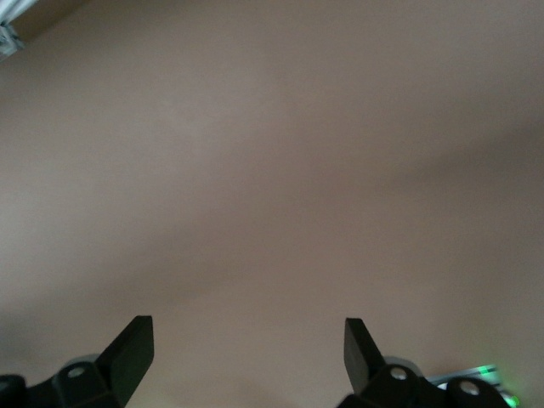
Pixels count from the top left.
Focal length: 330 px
[INFO] farther object (the surface at <87, 338> | the surface at <182, 26>): The surface at <87, 338>.
[INFO] the surface at <485, 317>/the surface at <524, 89> closer to camera: The surface at <524, 89>.
[INFO] line length the surface at <401, 191> to the surface at <182, 26>: 44.5cm.
[INFO] the surface at <105, 287> distance to camera: 71.0cm.
[INFO] camera-to-surface at <41, 107> distance: 60.1cm.
